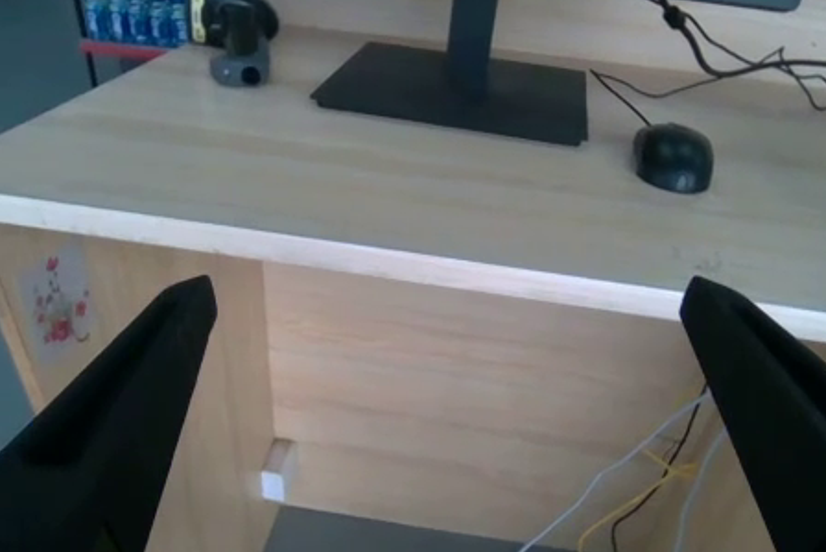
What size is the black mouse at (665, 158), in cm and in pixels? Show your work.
True span: about 5.2 cm
Edge pixels: (635, 158), (712, 158)
Apparent span = 712 - 635 = 77 px
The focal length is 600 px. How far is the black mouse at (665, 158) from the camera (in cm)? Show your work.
Depth = focal length * true span / apparent span = 600 * 5.2 / 77 = 40.5 cm
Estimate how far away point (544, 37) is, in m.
0.68
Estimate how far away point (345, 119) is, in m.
0.47
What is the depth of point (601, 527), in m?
1.10
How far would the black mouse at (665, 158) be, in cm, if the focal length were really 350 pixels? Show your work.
Depth = focal length * true span / apparent span = 350 * 5.2 / 77 = 23.6 cm
